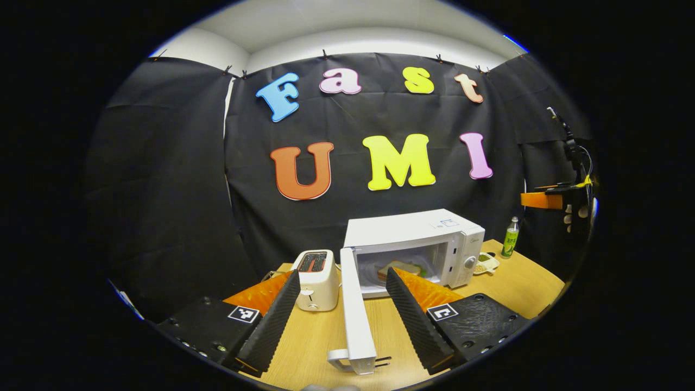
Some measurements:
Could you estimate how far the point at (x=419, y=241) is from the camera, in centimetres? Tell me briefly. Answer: 40.5 centimeters.
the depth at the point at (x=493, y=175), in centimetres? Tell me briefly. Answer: The depth is 74.4 centimeters.
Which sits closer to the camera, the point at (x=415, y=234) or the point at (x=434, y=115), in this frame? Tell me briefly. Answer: The point at (x=415, y=234) is the nearer one.
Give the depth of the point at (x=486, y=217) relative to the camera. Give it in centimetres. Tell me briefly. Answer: 77.8 centimeters, roughly.
